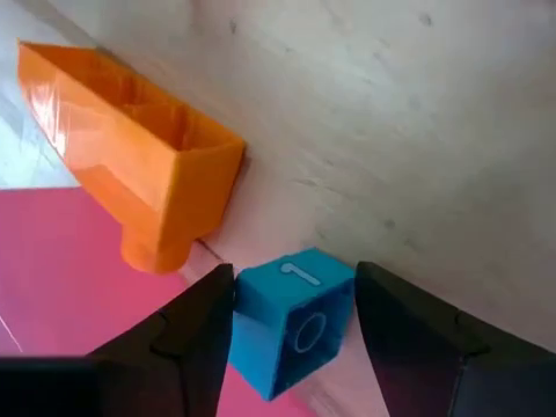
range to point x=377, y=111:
10.1 cm.
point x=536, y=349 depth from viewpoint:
6.2 cm.
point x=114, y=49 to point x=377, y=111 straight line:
11.8 cm.
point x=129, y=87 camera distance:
14.5 cm.
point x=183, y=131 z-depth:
13.4 cm.
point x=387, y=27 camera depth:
9.5 cm.
